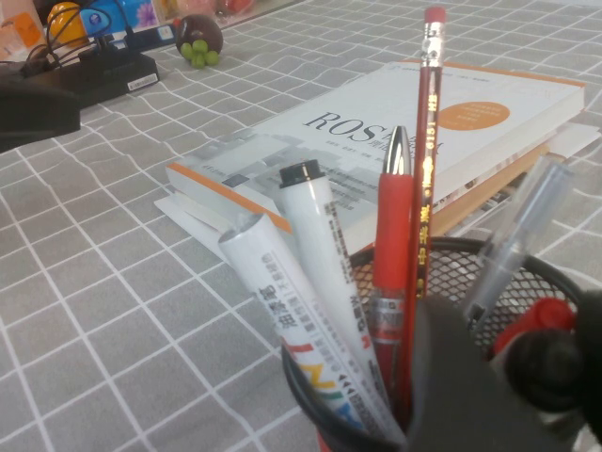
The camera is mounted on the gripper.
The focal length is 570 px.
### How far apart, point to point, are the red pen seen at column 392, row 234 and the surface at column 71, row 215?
~36.2 cm

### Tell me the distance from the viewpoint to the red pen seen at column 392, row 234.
~18.8 cm

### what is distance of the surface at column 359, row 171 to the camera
~36.8 cm

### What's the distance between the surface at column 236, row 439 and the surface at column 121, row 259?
~19.0 cm

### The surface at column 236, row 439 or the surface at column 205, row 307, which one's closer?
the surface at column 236, row 439

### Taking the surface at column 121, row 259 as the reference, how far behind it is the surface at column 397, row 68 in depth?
~11.6 cm

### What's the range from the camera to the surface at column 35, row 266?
~41.8 cm

